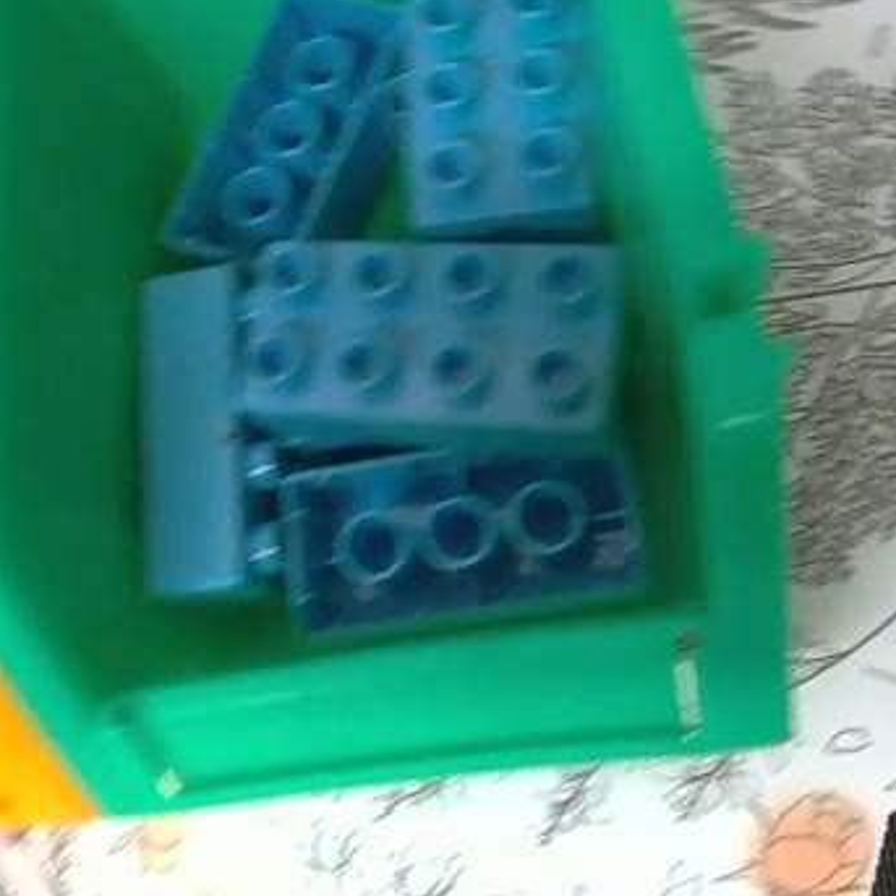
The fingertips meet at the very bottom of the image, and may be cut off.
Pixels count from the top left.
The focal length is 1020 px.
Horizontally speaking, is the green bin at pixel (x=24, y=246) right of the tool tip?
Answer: no
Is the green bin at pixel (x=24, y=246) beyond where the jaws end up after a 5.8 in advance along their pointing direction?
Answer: no
